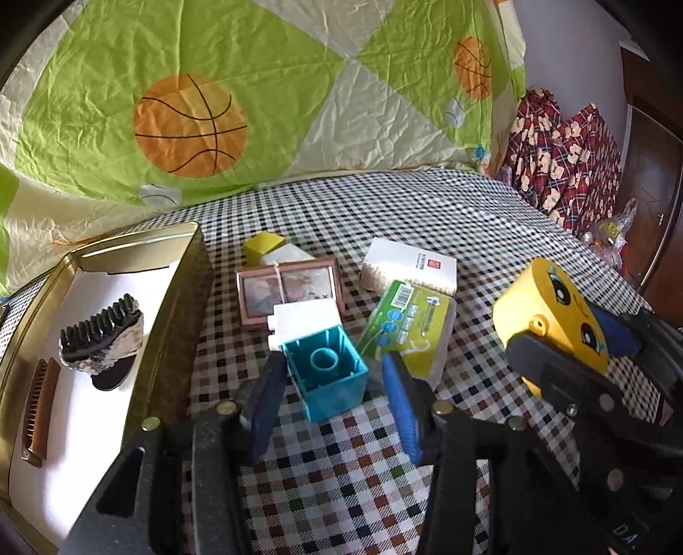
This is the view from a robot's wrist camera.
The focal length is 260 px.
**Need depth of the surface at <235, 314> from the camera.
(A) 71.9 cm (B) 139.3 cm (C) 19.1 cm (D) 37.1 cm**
(C) 19.1 cm

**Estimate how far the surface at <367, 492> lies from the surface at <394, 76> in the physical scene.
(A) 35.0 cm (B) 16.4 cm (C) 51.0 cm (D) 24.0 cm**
(C) 51.0 cm

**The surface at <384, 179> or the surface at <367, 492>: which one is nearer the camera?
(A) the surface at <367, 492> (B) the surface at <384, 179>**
(A) the surface at <367, 492>

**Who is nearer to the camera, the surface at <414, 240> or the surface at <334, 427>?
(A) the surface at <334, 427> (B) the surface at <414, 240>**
(A) the surface at <334, 427>

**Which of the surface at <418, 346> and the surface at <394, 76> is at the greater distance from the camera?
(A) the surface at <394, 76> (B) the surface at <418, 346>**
(A) the surface at <394, 76>

